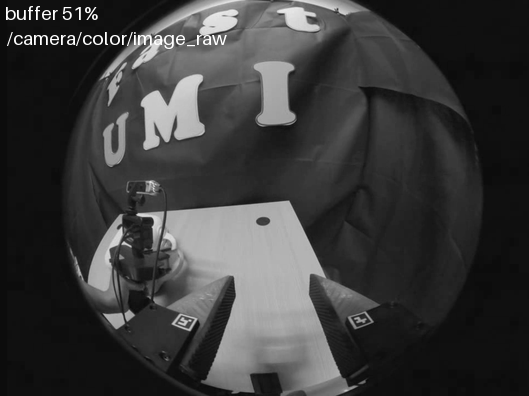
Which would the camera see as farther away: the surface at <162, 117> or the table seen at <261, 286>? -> The surface at <162, 117>.
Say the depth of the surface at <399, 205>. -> Around 66.4 centimetres.
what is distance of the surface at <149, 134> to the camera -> Around 65.7 centimetres.
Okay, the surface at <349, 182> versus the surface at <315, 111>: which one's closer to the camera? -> The surface at <315, 111>.
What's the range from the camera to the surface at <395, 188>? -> Around 67.3 centimetres.
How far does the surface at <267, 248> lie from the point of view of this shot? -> Around 61.2 centimetres.
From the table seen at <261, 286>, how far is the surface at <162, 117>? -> Around 83.7 centimetres.
